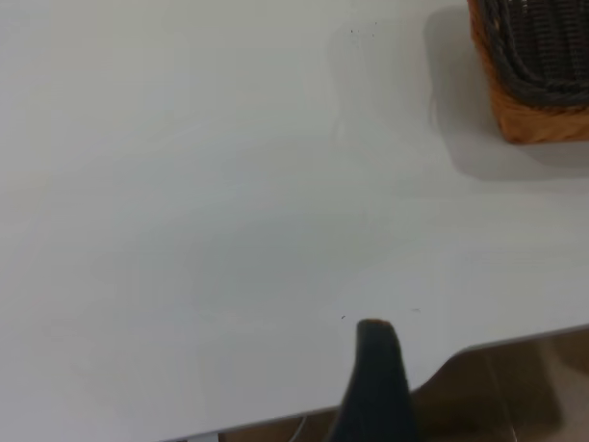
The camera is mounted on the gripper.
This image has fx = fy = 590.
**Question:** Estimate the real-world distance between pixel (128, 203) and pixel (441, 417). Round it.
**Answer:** About 91 centimeters.

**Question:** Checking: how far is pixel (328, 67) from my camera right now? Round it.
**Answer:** About 59 centimeters.

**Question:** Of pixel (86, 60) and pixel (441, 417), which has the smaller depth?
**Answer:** Pixel (86, 60).

